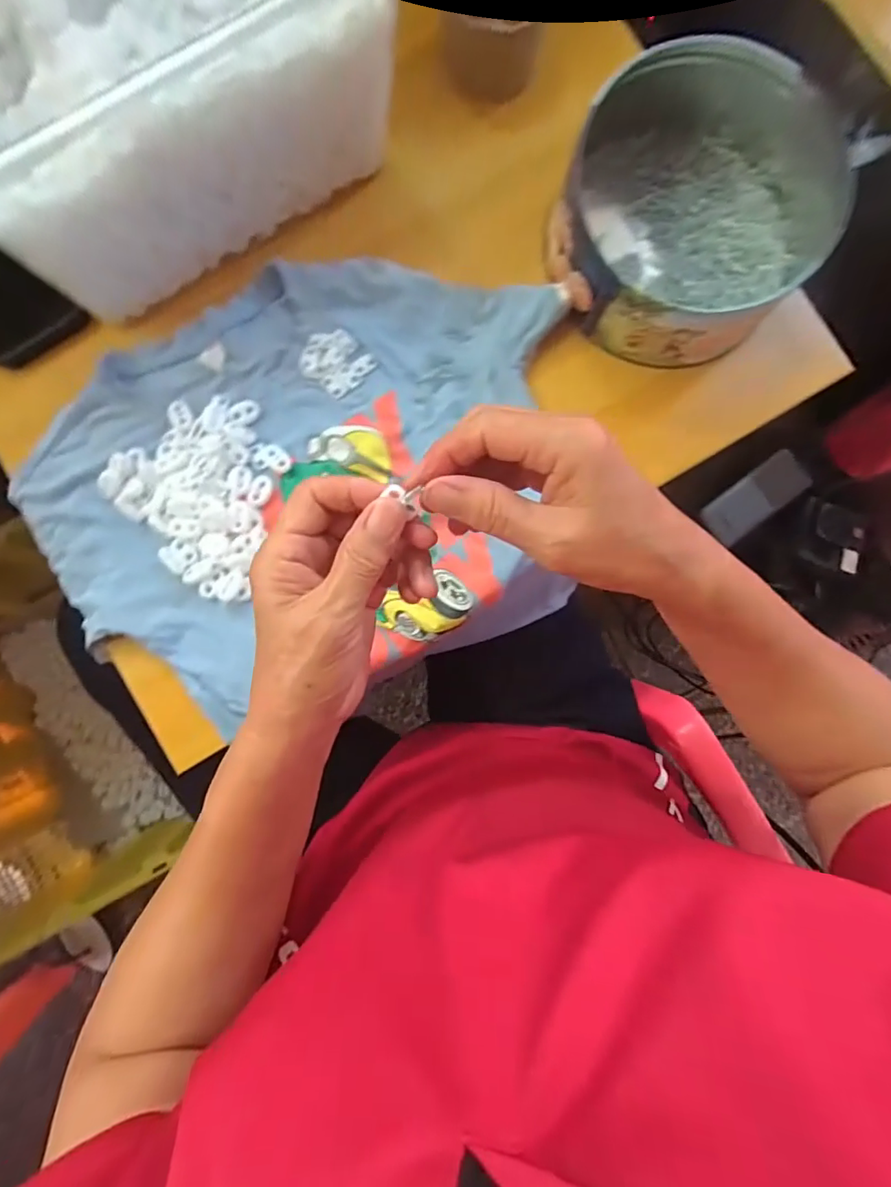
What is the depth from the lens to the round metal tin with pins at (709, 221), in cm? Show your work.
Edge pixels: (697, 35), (697, 366)
Actual size parallel to the image plane ≈ 24.5 cm
Size in the image = 366 - 35 = 331 px
Focal length ≈ 520 px
Depth = focal length · actual size / size in the image = 520 · 24.5 / 331 = 38.5 cm
